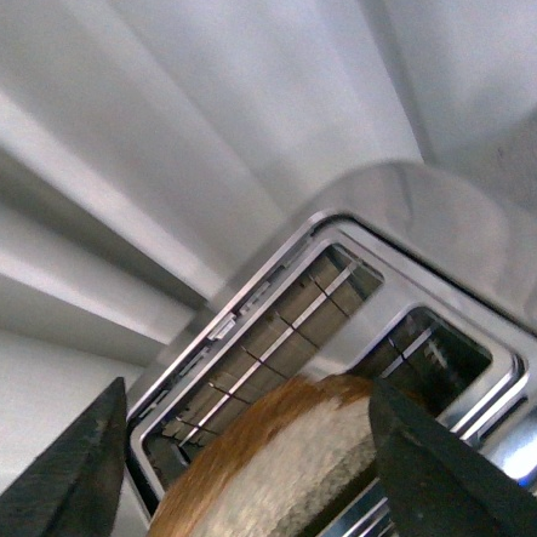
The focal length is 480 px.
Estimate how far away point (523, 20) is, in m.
0.33
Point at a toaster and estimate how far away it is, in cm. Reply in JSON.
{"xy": [412, 279], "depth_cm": 20.3}
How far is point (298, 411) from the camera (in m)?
0.16
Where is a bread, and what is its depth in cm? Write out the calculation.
Pixel: (291, 452)
Opposite edges: (224, 433), (311, 521)
Size in the image = √((311 - 224)² + (521 - 433)²) = 124 px
True size ≈ 4.0 cm
Distance = focal length · true size / size in the image = 480 · 4.0 / 124 = 15.5 cm
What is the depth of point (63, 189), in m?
0.26
